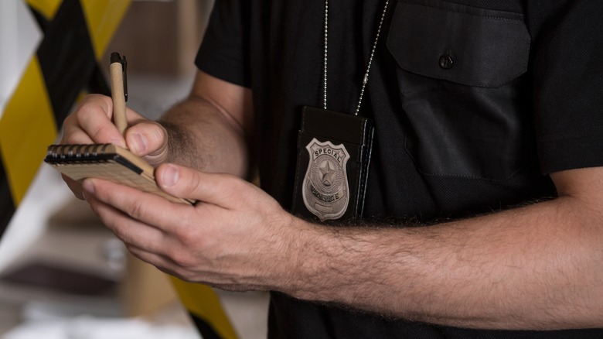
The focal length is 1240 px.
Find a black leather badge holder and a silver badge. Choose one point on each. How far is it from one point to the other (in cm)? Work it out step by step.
Black leather badge holder: at (332, 165), depth ≈ 113.1 cm
Silver badge: at (326, 180), depth ≈ 113.9 cm
Gap across the image ≈ 1.5 cm
Depth gap = 113.9 − 113.1 = 0.8 cm
Distance = √(gap across the image² + depth gap²) = √(1.5² + 0.8²) = 1.7 cm
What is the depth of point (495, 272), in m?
1.01
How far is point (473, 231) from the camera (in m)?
1.02
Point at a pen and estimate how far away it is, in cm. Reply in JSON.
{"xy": [119, 90], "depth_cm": 98.4}
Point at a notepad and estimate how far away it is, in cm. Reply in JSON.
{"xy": [106, 166], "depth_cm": 91.9}
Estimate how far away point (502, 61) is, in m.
1.02
